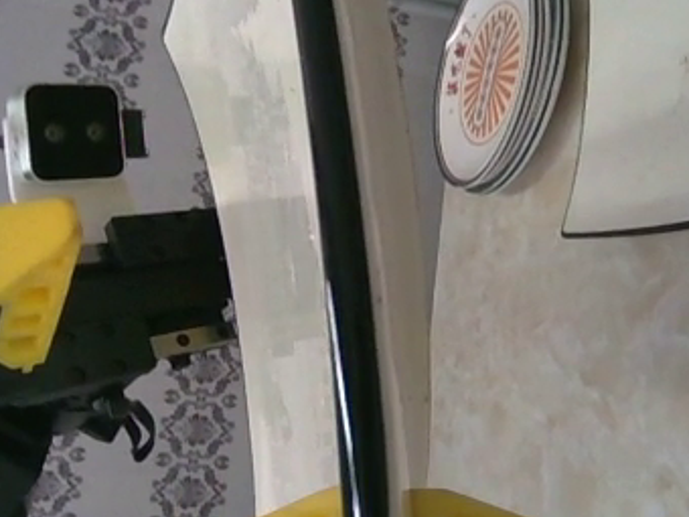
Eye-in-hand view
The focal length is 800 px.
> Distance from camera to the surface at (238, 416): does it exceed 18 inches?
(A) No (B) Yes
(B)
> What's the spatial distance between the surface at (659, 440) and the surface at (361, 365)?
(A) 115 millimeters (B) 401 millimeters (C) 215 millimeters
(B)
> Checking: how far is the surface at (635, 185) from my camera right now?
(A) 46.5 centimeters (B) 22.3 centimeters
(A)
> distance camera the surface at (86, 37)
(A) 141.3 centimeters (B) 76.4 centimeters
(B)
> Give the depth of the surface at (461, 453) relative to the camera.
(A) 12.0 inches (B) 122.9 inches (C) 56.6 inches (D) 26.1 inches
(D)
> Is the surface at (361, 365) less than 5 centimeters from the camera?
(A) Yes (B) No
(B)
